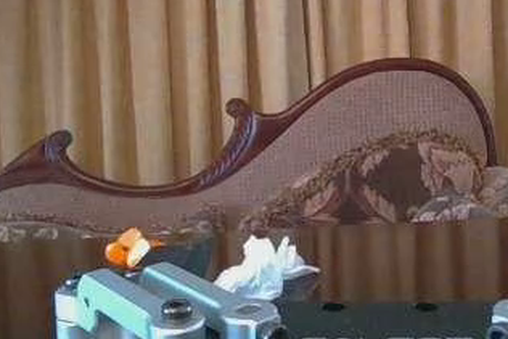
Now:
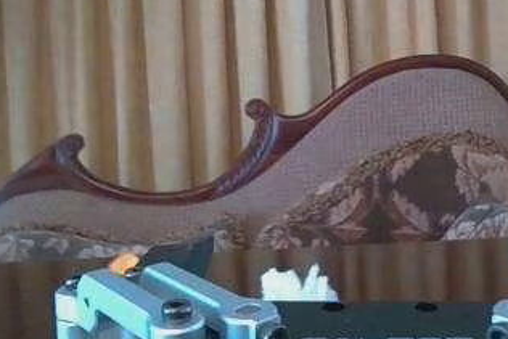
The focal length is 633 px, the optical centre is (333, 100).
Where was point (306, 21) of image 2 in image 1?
[284, 24]
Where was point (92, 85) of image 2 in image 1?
[78, 84]
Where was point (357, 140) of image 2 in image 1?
[331, 137]
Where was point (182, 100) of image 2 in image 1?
[165, 98]
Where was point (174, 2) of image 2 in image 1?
[158, 4]
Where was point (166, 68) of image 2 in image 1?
[150, 67]
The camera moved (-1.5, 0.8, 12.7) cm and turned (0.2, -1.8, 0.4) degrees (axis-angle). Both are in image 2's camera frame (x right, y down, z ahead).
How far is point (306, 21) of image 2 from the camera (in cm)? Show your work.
Match in image 1: (284, 24)
Lens distortion: small
Corrected for the turn = (284, 24) rotated by (-0.2, 1.8, -0.4) degrees = (303, 27)
Parallax in y = 27 - 21 = 6 px, too small to triangulate
Depth by eye ≈ 236.3 cm
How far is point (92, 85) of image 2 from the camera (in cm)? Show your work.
Match in image 1: (78, 84)
Lens distortion: small
Corrected for the turn = (78, 84) rotated by (-0.2, 1.8, -0.4) degrees = (101, 88)
Parallax in x = 101 - 92 = 9 px, too small to triangulate
Depth by eye ≈ 238.8 cm
